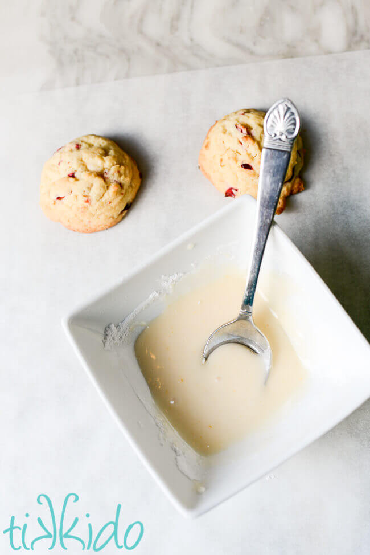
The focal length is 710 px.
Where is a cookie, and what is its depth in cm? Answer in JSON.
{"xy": [244, 157], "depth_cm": 33.1}
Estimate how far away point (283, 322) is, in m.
0.318
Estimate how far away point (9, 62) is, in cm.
37.2
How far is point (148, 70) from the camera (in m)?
0.364
